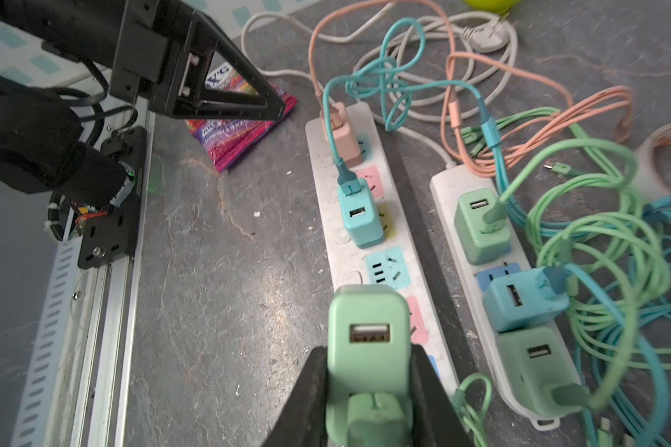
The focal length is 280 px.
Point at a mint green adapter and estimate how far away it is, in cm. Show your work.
Location: (368, 336)
Edge pixels: (328, 375), (409, 375)
Span in the image = 409 − 328 = 81 px
Actual span ≈ 2.4 cm
Distance from the camera = focal length × actual span / span in the image = 280 × 2.4 / 81 = 8.3 cm
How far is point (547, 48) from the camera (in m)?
0.336
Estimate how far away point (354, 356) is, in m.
0.083
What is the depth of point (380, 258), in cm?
24.4
